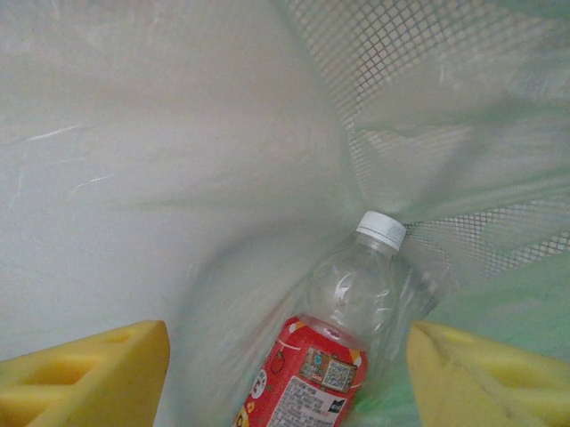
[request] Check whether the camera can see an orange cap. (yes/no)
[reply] No
[request] Distance of the point at column 153, row 326 from the lens?
[reply] Approx. 0.086 m
[request] what is distance of the white-capped bottle at column 357, row 293 to the camera
[reply] Approx. 0.228 m
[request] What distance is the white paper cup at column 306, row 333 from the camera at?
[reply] I can't find the white paper cup in this picture.
